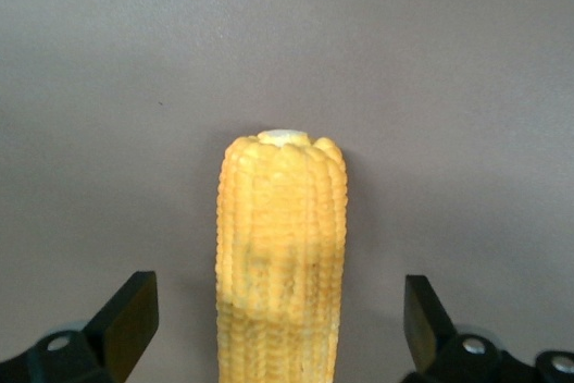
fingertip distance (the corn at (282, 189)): 4 centimeters
